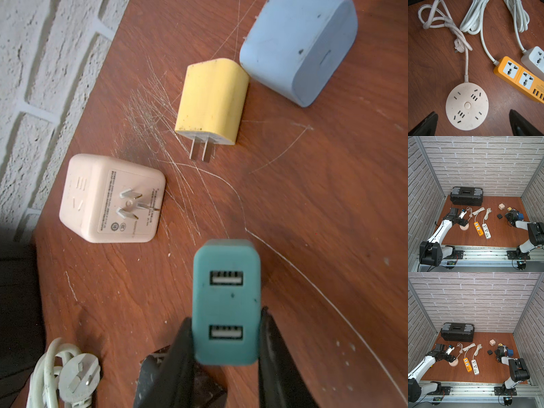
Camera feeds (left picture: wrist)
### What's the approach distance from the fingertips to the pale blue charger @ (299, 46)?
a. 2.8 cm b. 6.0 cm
b.

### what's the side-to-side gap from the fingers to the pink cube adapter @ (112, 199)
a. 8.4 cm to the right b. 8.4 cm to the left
b.

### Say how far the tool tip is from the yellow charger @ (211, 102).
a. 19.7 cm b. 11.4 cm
b.

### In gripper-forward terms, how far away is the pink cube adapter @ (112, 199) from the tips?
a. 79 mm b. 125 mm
a.

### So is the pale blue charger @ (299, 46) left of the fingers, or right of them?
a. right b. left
a.

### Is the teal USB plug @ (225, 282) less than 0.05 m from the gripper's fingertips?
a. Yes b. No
a.

